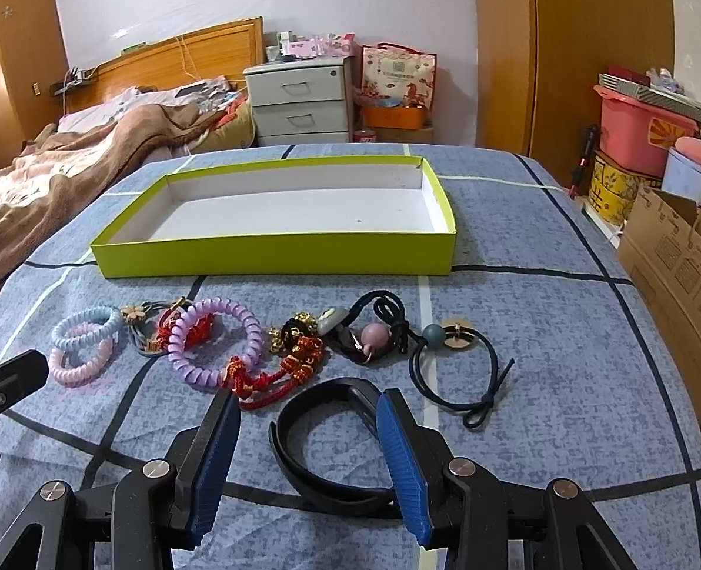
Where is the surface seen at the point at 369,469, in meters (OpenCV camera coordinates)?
(0.009, 0.077, 0.138)

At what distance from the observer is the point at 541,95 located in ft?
2.825

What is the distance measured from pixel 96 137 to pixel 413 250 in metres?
1.522

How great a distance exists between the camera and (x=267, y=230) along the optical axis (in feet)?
0.964

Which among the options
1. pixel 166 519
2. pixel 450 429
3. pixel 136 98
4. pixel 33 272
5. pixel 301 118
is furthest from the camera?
pixel 136 98

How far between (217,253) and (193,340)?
7.0 cm

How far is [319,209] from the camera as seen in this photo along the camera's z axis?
12.52 inches

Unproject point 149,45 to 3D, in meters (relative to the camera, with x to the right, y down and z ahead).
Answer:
(-1.070, -1.394, 1.478)

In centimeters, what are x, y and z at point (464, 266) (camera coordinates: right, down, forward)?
(8.1, -1.3, 24.7)

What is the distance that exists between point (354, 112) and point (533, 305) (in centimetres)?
151.8

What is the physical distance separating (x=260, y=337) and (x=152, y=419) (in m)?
0.073

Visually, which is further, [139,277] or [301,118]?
[301,118]

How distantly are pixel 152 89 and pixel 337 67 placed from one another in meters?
1.140

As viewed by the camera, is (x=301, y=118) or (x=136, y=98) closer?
(x=301, y=118)

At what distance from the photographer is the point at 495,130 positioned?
1.294m

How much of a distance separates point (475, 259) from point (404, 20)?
5.626 ft

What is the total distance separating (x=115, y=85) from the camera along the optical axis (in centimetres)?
158.1

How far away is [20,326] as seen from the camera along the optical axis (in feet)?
0.678

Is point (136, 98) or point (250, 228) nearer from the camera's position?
point (250, 228)

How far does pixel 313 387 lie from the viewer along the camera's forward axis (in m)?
0.160

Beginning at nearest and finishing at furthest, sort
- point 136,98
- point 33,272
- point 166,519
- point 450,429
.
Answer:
1. point 166,519
2. point 450,429
3. point 33,272
4. point 136,98

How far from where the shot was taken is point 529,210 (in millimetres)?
316

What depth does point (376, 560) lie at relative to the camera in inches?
4.17
